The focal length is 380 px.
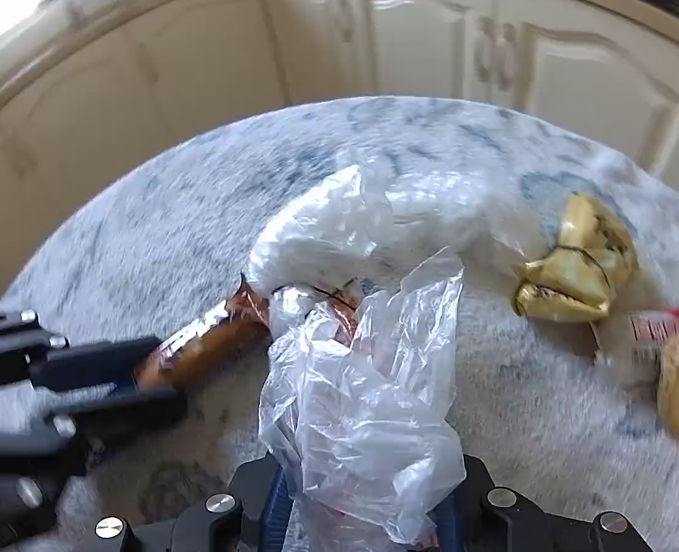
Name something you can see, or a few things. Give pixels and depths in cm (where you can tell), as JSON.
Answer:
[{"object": "crumpled gold wrapper", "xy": [576, 277], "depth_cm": 12.0}, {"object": "snack bar", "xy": [216, 345], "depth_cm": 14.0}, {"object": "clear plastic bag", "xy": [365, 395]}]

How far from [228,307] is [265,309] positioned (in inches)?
0.63

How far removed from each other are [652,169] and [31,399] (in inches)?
30.25

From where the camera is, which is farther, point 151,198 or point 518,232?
point 151,198

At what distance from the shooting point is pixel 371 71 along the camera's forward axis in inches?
34.50

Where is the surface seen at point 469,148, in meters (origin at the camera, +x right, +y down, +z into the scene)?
(0.075, -0.078, 0.211)

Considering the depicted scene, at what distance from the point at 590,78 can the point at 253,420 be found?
65.6 centimetres

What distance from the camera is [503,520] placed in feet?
0.20

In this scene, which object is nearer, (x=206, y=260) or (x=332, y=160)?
(x=206, y=260)

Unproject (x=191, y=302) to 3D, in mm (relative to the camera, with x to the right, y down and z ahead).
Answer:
(-69, 11, 170)

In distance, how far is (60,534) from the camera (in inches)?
4.08

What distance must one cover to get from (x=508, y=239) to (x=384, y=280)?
0.170 feet

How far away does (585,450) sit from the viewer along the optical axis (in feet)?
0.34

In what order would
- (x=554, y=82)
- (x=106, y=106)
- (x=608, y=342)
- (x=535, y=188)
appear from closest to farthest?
(x=608, y=342), (x=535, y=188), (x=554, y=82), (x=106, y=106)

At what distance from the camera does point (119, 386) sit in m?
0.14

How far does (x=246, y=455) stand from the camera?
0.12m

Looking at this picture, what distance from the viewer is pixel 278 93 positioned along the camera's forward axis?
1.22 meters

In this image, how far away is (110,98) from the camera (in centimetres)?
85.3
